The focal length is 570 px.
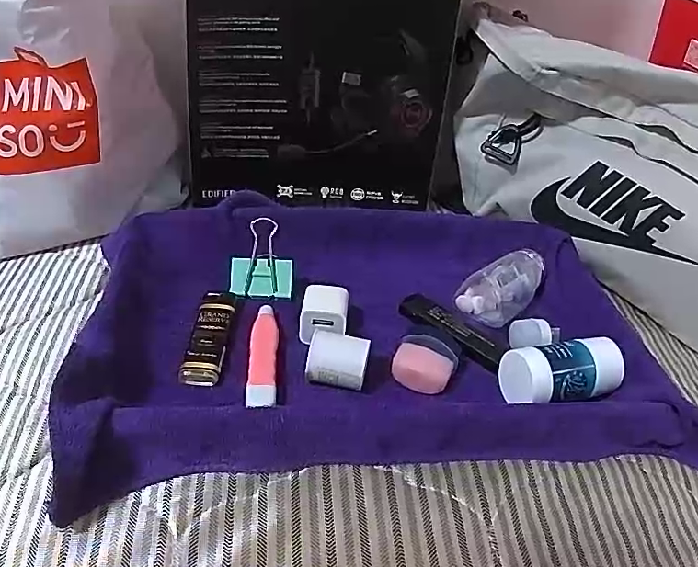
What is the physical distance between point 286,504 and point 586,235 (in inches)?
12.61

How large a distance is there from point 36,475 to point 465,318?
0.282 metres

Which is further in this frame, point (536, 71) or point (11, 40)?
point (536, 71)

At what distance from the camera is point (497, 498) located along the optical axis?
0.868ft

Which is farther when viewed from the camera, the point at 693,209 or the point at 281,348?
the point at 693,209

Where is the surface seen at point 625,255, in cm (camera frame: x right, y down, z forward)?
(21.7, -3.3, 41.2)

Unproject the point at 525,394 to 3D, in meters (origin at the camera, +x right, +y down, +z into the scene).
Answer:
(0.098, 0.058, 0.299)

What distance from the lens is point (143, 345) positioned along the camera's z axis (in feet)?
1.051

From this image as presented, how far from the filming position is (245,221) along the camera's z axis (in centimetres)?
41.1

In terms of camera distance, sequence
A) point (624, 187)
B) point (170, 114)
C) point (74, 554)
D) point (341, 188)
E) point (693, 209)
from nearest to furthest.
point (74, 554), point (693, 209), point (624, 187), point (170, 114), point (341, 188)

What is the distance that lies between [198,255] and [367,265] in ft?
0.403

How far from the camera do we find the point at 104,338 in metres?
0.284

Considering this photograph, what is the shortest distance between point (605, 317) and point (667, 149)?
6.35 inches

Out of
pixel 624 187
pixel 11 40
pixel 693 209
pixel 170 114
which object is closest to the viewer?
pixel 11 40

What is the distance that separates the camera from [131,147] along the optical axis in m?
0.402

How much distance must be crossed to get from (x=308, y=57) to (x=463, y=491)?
0.337 meters

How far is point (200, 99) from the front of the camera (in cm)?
43.3

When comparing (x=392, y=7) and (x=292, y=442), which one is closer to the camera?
(x=292, y=442)

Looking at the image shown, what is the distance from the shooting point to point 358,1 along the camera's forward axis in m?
0.403

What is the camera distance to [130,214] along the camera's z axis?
0.440m

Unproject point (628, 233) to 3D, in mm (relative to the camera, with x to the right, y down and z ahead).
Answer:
(217, -50, 406)

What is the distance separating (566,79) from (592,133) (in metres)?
0.053

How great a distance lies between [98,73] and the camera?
1.102 ft
